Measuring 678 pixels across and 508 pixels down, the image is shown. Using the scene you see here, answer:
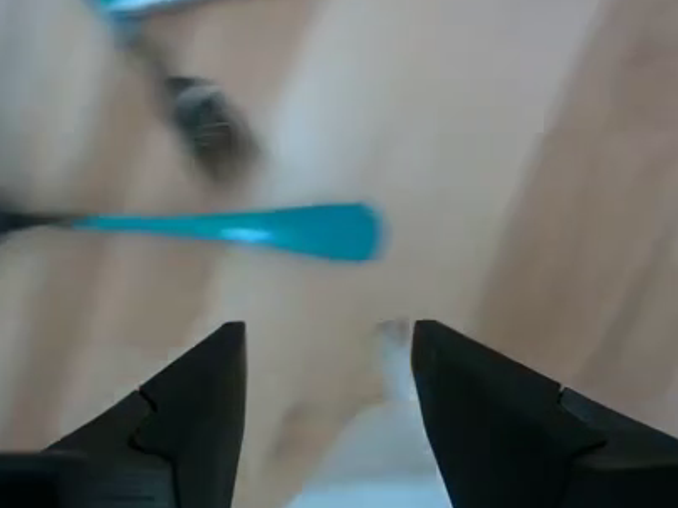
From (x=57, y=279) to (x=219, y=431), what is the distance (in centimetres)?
17.3

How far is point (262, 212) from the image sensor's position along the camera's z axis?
0.201 metres

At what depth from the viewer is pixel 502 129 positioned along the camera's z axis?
18.9cm

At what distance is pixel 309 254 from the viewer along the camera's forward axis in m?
0.199

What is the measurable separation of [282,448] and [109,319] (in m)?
0.087

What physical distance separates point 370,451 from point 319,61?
144 mm

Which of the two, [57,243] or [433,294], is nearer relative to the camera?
[433,294]

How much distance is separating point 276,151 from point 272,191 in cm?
1.5

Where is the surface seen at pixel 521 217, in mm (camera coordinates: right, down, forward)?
(60, -12, 190)

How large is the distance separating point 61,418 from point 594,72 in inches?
9.49

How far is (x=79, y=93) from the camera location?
21.2 cm

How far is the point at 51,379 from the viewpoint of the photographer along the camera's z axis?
8.66 inches

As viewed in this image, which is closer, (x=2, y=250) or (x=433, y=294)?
(x=433, y=294)

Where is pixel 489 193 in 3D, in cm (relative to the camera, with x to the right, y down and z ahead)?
(5.0, -2.1, 19.1)

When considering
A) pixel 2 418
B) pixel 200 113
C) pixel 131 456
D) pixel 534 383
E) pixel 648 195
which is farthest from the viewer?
pixel 2 418

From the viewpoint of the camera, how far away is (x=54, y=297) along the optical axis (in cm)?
21.8

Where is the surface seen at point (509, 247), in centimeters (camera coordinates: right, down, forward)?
(5.7, -0.2, 19.1)

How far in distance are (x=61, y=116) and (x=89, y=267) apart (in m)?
0.064

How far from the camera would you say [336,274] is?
200 millimetres

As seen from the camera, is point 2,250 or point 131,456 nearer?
point 131,456

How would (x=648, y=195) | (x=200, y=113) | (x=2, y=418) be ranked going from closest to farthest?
(x=648, y=195) < (x=200, y=113) < (x=2, y=418)

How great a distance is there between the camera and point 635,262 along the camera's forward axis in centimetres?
18.5

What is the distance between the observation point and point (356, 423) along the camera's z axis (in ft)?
0.661
